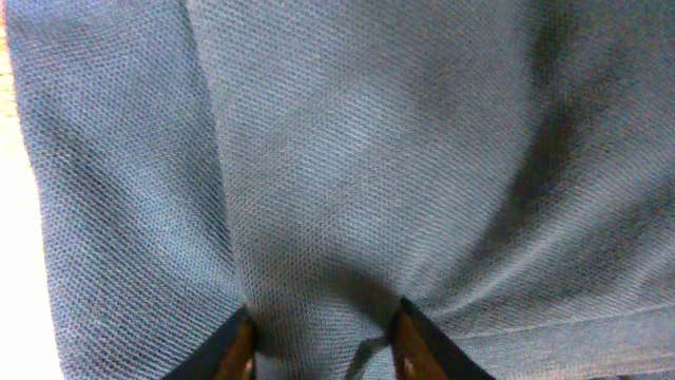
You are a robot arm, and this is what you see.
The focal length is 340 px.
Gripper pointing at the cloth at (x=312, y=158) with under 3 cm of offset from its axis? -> no
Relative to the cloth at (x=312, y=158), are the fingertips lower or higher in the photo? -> In the photo, the fingertips appear lower than the cloth at (x=312, y=158).
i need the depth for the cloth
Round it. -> Relative to the camera, the cloth sits at a depth of 8 cm.
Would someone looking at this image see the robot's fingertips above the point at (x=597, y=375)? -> Yes.
